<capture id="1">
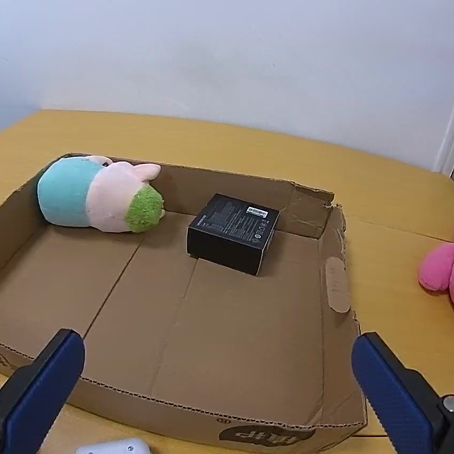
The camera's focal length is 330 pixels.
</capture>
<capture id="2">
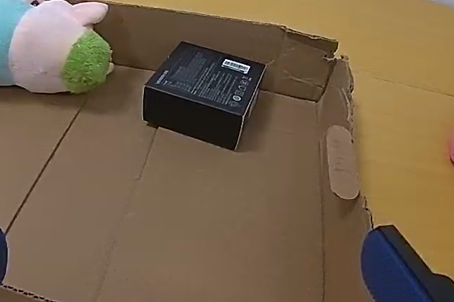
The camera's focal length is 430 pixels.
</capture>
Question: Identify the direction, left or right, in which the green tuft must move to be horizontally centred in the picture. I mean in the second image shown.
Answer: right

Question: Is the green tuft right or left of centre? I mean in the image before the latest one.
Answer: left

